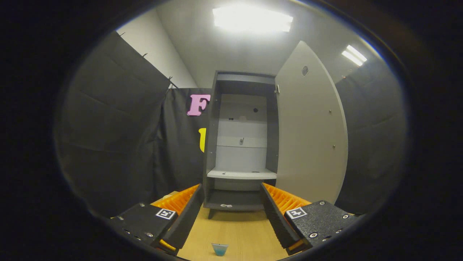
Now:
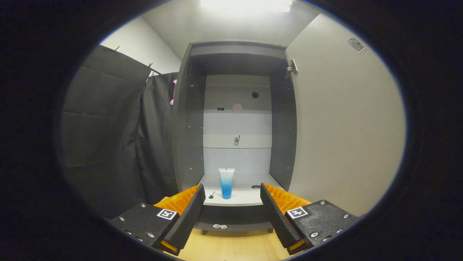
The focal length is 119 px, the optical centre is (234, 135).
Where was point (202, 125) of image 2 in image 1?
[217, 129]
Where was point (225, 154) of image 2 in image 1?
[233, 151]
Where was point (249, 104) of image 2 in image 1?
[251, 116]
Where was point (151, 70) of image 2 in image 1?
[170, 83]
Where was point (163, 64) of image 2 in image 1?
[180, 79]
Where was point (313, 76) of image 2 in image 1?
[287, 95]
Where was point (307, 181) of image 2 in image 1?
[288, 155]
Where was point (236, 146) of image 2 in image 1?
[241, 145]
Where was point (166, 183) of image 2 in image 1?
[177, 179]
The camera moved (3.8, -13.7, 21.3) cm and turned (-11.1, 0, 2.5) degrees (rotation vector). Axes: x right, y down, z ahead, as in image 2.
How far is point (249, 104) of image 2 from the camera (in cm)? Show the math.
Same point in image 1: (251, 116)
Lens distortion: too large to triangulate
Depth ≈ 58.0 cm
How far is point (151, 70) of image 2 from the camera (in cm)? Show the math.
Same point in image 1: (170, 83)
Lens distortion: too large to triangulate
Depth ≈ 86.0 cm
